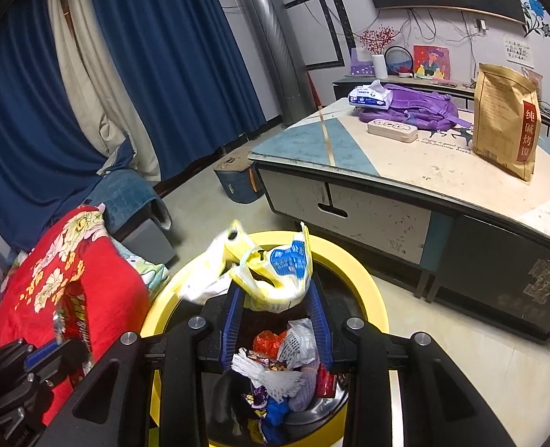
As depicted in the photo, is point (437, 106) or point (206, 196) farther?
point (206, 196)

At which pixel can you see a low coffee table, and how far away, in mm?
(409,171), 438 mm

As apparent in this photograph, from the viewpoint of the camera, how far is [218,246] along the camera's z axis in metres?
0.153

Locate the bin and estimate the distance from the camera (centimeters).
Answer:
(367, 287), 19.4 centimeters

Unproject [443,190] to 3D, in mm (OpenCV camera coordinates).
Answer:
(336, -66, 364)

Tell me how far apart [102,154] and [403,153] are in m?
1.807

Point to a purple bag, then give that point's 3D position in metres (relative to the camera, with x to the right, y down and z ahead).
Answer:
(416, 108), at (0.476, -0.388, 0.594)

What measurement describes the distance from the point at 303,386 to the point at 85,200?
150.7 centimetres

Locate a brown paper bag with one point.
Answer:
[506, 119]

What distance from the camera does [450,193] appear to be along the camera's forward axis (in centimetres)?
35.0

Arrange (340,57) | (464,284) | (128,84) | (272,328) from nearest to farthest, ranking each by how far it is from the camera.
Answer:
(272,328)
(464,284)
(128,84)
(340,57)

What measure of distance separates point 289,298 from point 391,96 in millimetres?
847

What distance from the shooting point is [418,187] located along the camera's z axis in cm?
39.7

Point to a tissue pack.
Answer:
(369,96)

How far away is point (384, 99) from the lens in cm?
64.3

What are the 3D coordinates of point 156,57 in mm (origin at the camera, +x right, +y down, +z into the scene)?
(-947, -1323, 1294)

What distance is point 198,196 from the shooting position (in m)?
1.628

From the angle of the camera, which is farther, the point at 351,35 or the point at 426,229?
the point at 351,35

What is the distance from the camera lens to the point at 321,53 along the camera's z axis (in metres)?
1.716

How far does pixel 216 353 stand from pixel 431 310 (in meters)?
0.739

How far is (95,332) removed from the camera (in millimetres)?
173

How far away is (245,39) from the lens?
1.710m

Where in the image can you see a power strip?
[392,131]
